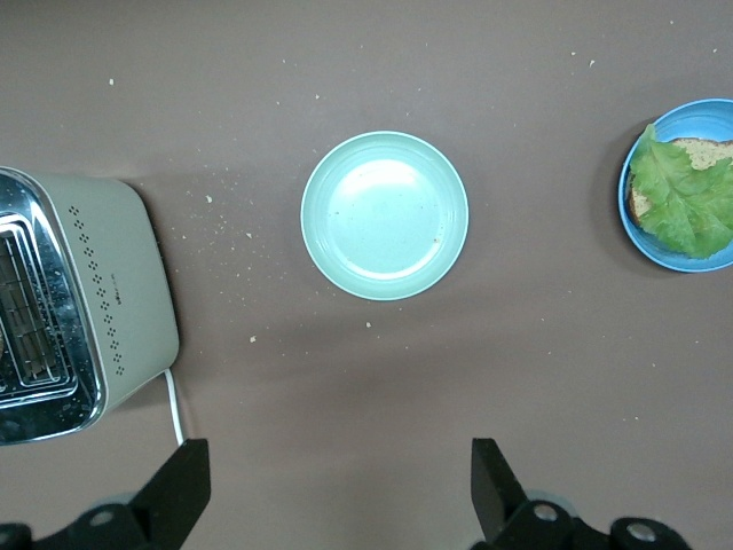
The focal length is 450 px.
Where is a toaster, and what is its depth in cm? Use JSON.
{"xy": [87, 320], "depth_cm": 39.6}
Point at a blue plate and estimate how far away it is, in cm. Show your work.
Location: (385, 205)
Edge pixels: (384, 132), (384, 299)
Size in pixels = 299 - 132 = 167 px
Physical size ≈ 19.8 cm
Distance from the camera = focal length × physical size / size in pixels = 450 × 19.8 / 167 = 53.4 cm
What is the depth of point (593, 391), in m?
0.580
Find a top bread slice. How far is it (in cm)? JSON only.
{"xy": [706, 151], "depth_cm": 51.8}
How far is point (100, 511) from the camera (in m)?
0.104
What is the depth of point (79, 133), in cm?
53.5
